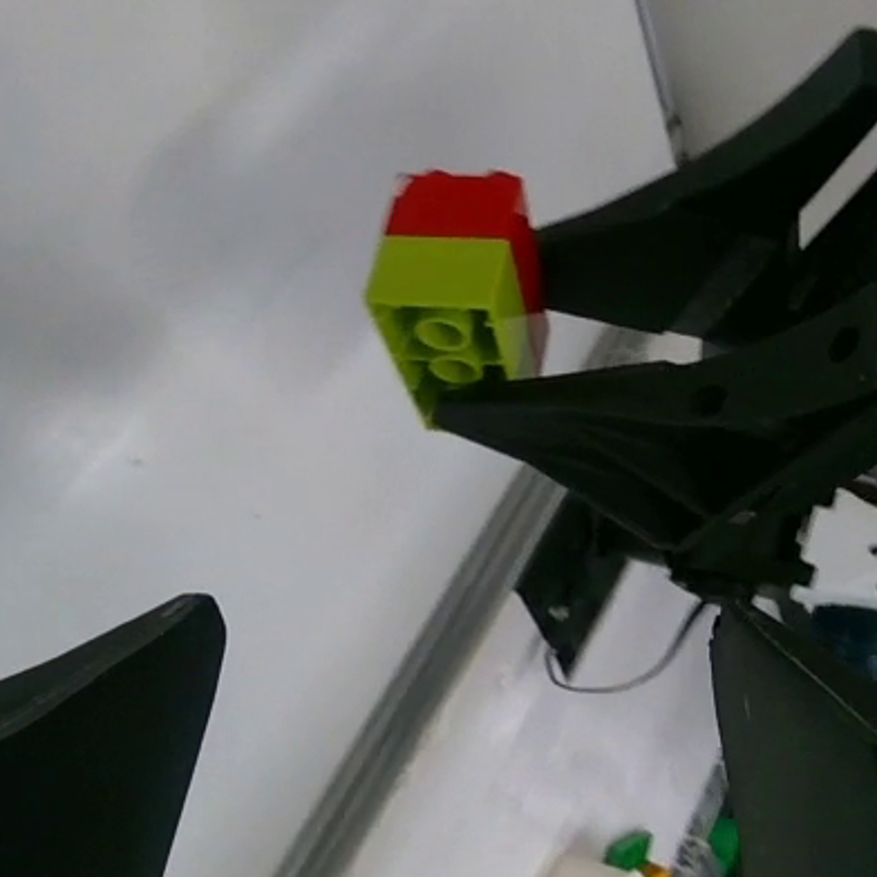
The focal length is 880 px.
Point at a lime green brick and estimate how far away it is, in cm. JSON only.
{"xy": [446, 296], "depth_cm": 20.0}
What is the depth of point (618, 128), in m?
0.546
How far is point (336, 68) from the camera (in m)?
0.359
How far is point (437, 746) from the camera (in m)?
0.502
